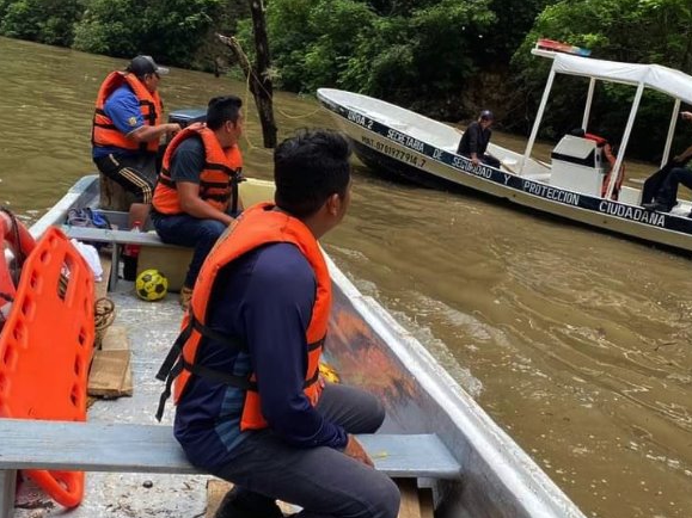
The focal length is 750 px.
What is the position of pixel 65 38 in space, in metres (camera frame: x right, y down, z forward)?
(-13.30, -10.44, 35.11)

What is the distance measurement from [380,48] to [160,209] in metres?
19.3

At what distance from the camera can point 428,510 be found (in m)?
2.49

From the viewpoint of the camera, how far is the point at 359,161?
14474 mm

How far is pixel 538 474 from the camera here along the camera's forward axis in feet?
7.48

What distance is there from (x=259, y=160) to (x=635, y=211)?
6.08 metres

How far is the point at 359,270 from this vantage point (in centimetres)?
769

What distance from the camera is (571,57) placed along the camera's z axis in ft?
34.7

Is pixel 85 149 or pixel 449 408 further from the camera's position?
pixel 85 149

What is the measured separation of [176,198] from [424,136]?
1006cm

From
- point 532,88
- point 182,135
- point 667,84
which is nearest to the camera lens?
point 182,135

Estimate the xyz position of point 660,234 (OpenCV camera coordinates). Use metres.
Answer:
(4.10, -0.32, 9.89)

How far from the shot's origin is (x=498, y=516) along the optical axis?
86.0 inches

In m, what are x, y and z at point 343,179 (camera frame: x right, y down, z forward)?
(-0.01, -0.21, 2.01)

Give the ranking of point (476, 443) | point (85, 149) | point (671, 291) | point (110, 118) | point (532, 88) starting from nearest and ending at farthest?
point (476, 443), point (110, 118), point (671, 291), point (85, 149), point (532, 88)

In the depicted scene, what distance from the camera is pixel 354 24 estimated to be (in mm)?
23944

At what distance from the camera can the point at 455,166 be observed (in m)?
11.4

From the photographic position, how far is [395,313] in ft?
21.5

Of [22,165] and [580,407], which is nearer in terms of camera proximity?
[580,407]

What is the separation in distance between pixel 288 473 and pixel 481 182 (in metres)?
9.78

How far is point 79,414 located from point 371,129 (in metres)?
9.54

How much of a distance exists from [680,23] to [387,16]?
32.2 feet
